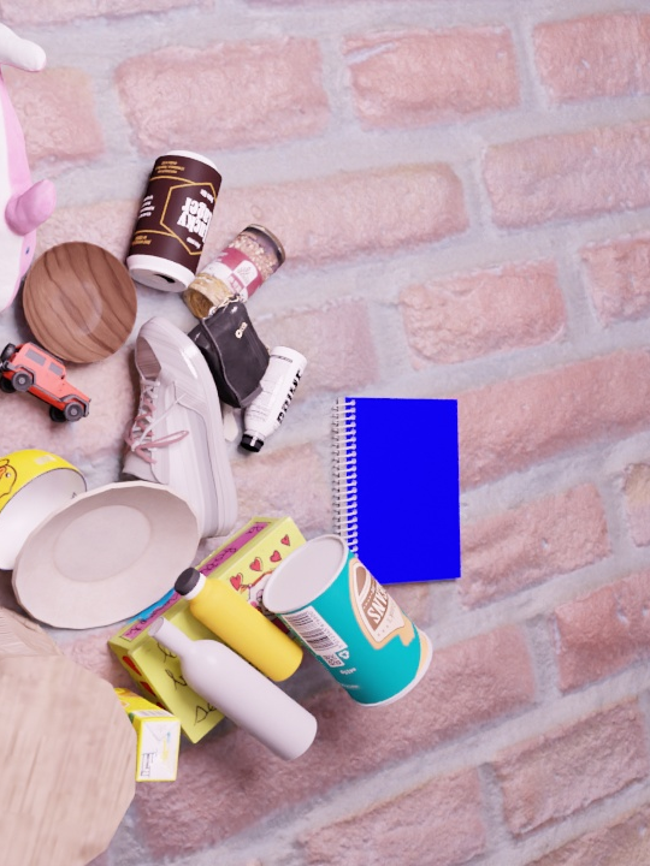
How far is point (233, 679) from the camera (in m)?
1.032
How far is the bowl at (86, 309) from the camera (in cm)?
109.1
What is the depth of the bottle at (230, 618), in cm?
106.7
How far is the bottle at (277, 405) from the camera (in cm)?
117.7
